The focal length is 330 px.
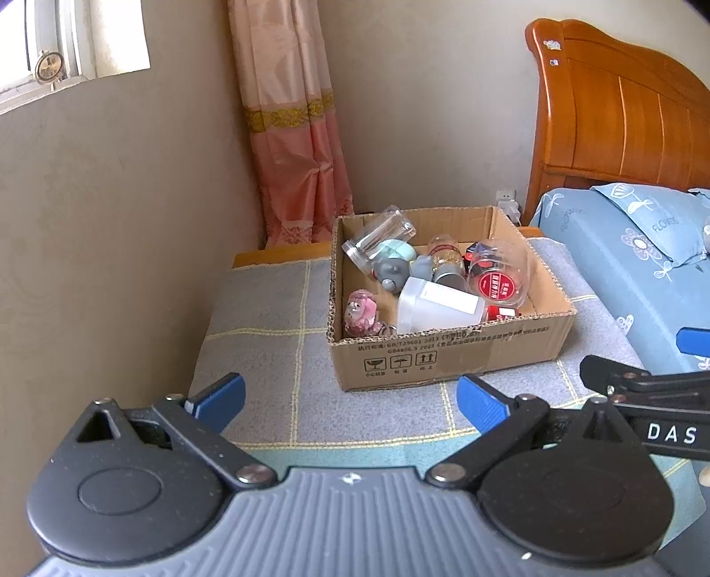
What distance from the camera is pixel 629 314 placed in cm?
55.8

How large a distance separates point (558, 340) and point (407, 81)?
0.95 metres

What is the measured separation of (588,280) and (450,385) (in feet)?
2.21

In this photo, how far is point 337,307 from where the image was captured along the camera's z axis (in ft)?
1.11

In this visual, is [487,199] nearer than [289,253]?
No

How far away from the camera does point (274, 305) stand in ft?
1.42

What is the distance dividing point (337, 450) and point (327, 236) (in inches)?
26.22

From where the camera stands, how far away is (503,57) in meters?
0.80

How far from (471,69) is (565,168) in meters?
0.45

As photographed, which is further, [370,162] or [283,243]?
[370,162]

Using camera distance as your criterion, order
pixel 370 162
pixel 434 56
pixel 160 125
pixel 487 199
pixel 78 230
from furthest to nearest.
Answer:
pixel 487 199 > pixel 370 162 > pixel 434 56 > pixel 160 125 > pixel 78 230

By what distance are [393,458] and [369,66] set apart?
1.05 metres

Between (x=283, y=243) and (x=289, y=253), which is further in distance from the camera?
(x=283, y=243)

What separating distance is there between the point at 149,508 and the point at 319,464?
0.26m

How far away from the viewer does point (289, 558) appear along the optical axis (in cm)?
3.8

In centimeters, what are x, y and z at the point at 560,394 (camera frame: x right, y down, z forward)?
(22.2, 10.3, 29.1)

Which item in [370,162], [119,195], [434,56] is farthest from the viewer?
[370,162]

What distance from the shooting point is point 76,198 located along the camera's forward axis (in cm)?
23.9

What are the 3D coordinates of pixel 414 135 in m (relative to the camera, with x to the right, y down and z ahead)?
(0.210, -0.550, 1.009)

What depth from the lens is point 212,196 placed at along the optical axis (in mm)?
579

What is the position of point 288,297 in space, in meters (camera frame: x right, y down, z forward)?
(-0.086, -0.001, 0.443)

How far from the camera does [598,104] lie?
728 millimetres

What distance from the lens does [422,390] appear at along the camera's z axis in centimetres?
32.0
